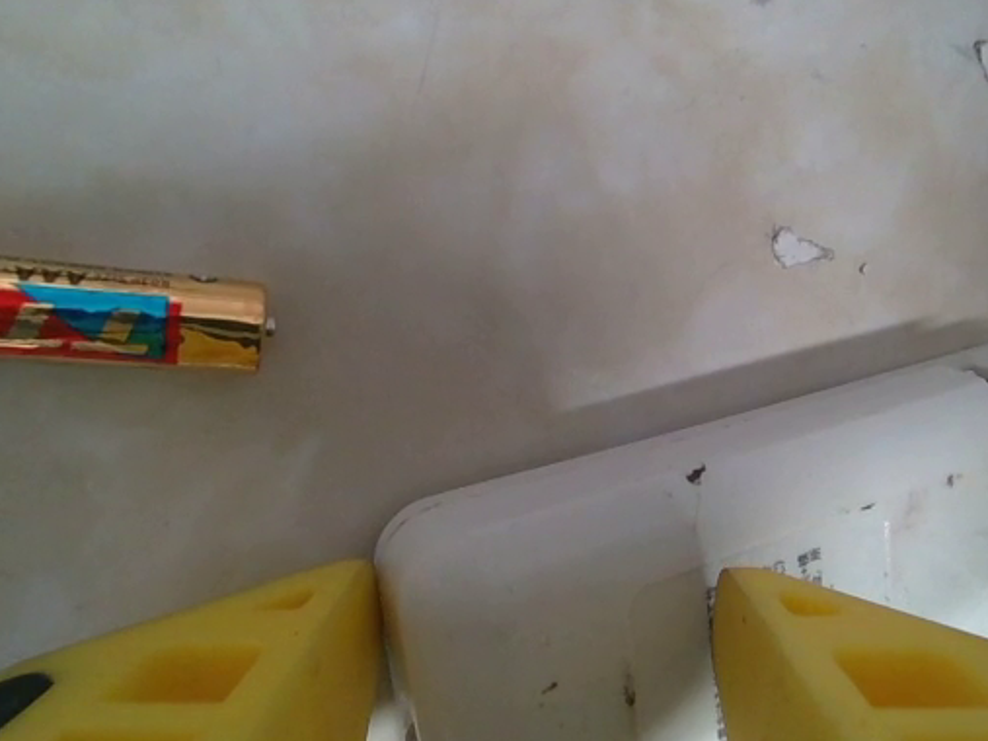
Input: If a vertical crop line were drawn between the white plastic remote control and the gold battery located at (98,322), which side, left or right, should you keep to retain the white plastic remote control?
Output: right
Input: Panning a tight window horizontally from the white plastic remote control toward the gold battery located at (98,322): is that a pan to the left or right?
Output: left
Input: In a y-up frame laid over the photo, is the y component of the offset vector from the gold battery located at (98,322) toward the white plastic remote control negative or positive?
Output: negative
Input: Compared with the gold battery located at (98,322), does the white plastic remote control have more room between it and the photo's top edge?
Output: yes
